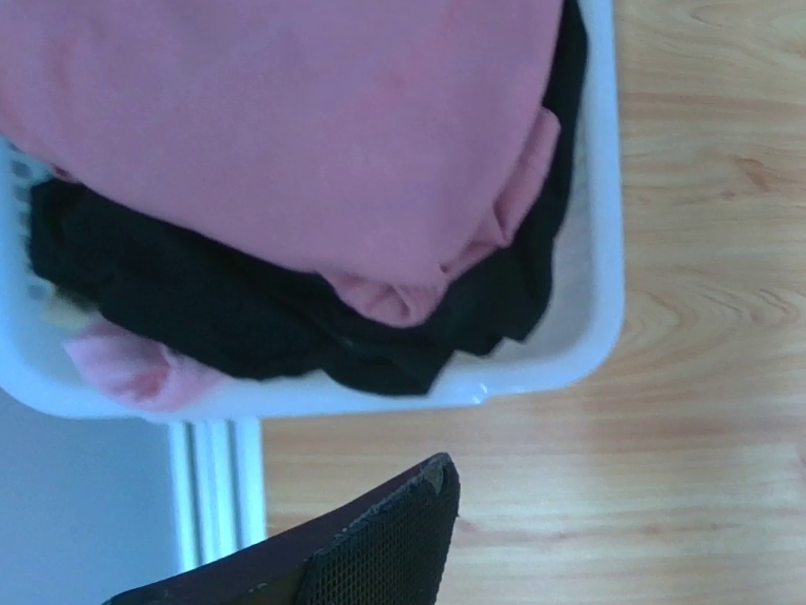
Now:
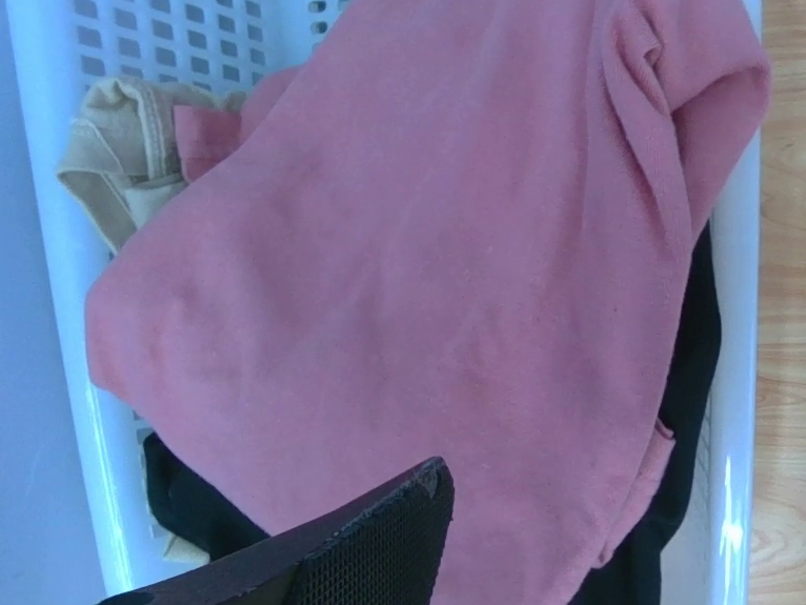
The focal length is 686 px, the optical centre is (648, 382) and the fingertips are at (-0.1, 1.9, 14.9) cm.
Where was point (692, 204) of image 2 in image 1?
out of view
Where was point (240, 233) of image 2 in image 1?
out of view
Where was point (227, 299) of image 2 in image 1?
[143, 25]
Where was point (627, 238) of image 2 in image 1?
out of view
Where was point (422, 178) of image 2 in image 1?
out of view
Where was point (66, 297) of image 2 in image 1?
out of view
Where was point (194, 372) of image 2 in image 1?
[103, 91]
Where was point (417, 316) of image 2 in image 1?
[334, 37]
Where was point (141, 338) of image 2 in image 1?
[43, 56]
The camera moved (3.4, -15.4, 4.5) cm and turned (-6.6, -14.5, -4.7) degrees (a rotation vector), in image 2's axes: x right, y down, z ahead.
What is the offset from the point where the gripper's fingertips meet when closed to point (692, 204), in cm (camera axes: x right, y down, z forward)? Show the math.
Match in image 1: out of view, so can't triangulate
Estimated depth ≈ 19.9 cm
Right of the camera = (x - centre x) * depth / focal length = (692 - 648) * 19.9 / 686 = 1.3 cm
Down from the camera = (y - centre y) * depth / focal length = (204 - 382) * 19.9 / 686 = -5.2 cm
From the fingertips = (right, down, depth) - fingertips = (1.3, -5.2, 19.9) - (-0.1, 1.9, 14.9) = (1.4, -7.1, 5.0) cm
Would closing now pinch that exact spot? no
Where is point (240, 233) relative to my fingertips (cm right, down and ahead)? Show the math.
Match in image 1: out of view, so can't triangulate
Estimated depth ≈ 24.4 cm
Right of the camera ≈ -14.7 cm
Down from the camera ≈ -5.4 cm
From the fingertips = (right, down, depth) - fingertips = (-14.7, -5.4, 24.4) - (-0.1, 1.9, 14.9) = (-14.6, -7.3, 9.5) cm
Would closing now pinch that exact spot? no
